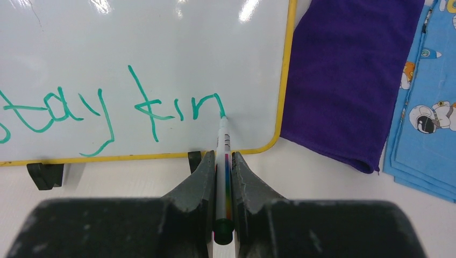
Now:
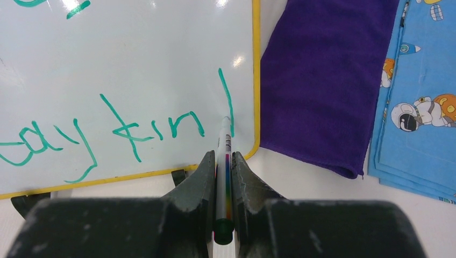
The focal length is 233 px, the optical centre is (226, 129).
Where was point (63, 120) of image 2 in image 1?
[88, 89]
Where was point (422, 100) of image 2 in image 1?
[441, 104]
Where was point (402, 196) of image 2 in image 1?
[416, 196]
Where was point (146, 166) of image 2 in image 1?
[163, 147]
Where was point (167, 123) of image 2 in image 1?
[190, 103]
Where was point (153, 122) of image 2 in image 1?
[176, 100]
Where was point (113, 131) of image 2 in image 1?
[135, 106]
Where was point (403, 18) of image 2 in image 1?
[425, 24]
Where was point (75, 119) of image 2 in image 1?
[99, 89]
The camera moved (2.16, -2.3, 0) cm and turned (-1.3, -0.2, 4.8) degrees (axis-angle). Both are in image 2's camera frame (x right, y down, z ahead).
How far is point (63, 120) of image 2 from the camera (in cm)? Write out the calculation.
Match in image 1: (88, 89)
Lens distortion: small
With the camera's turn undone = (88, 89) rotated by (1.3, 0.2, -4.8) degrees = (86, 95)
Shift in y = 95 - 120 = -25 px
Pixels from centre = 95 - 129 = -34 px
Depth = (focal length × move down - pixels from centre × move ahead) / shift = (233 × (-2.3) - (-34) × 0) / (-25) = (-535.9 - 0) / (-25) = -535.9 / (-25) = 21.4 cm
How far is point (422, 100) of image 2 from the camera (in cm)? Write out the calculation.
Match in image 1: (441, 104)
Lens distortion: small
With the camera's turn undone = (441, 104) rotated by (1.3, 0.2, -4.8) degrees = (440, 80)
Shift in y = 80 - 100 = -20 px
Pixels from centre = 80 - 129 = -49 px
Depth = (focal length × move down - pixels from centre × move ahead) / shift = (233 × (-2.3) - (-49) × 0) / (-20) = (-535.9 - 0) / (-20) = -535.9 / (-20) = 26.8 cm
